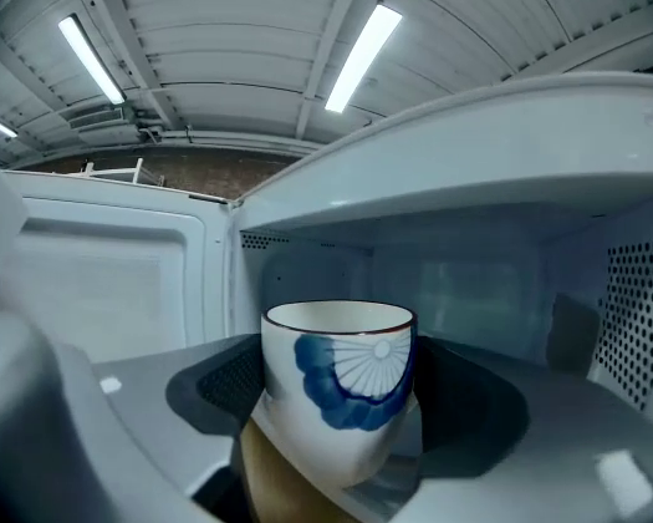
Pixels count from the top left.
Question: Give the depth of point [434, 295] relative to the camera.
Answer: The z-distance from the camera to point [434, 295] is 28.5 cm.

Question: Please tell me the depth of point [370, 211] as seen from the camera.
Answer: The camera sees point [370, 211] at a depth of 8.7 cm.

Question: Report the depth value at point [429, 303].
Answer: From where the picture was taken, point [429, 303] is about 29.0 cm away.

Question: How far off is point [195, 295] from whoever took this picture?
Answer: From the viewpoint of this photo, point [195, 295] is 16.5 cm away.

